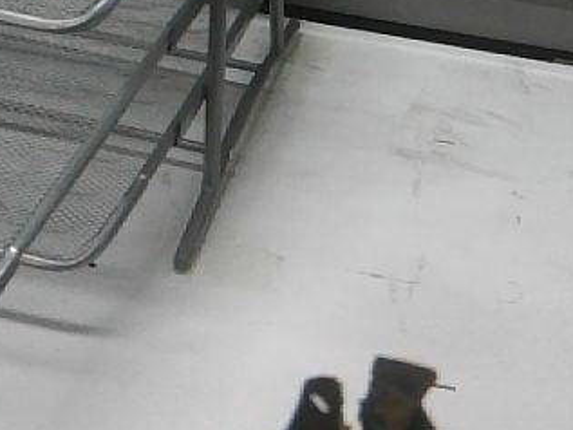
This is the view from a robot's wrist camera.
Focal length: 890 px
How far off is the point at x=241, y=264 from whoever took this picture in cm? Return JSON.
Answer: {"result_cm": 50.4}
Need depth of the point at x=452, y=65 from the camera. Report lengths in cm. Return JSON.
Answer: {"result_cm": 67.6}
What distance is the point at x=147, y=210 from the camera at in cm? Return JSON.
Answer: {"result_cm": 53.3}
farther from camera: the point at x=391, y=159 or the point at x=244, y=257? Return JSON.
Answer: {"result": "point at x=391, y=159"}
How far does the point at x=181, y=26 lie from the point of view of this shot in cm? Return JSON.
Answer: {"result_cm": 44.1}
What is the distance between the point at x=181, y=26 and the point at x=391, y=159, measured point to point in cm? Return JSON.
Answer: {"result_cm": 19.6}
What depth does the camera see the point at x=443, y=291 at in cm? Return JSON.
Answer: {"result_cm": 49.6}
